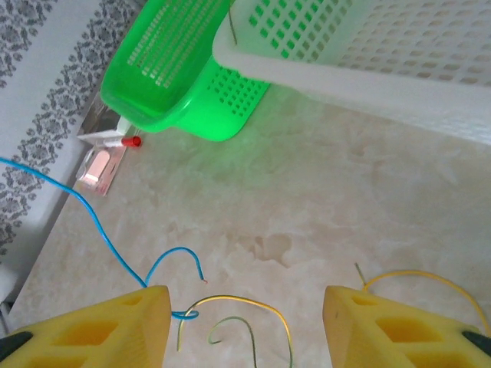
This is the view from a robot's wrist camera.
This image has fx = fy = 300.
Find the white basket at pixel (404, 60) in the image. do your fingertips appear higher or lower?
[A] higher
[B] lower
B

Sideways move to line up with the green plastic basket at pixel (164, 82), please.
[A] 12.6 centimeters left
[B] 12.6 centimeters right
A

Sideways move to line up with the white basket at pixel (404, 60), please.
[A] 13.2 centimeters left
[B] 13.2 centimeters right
B

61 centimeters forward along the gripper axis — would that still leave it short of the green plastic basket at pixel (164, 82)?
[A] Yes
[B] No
B

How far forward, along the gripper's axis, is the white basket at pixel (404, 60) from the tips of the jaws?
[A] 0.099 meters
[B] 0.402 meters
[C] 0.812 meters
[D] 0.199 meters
D

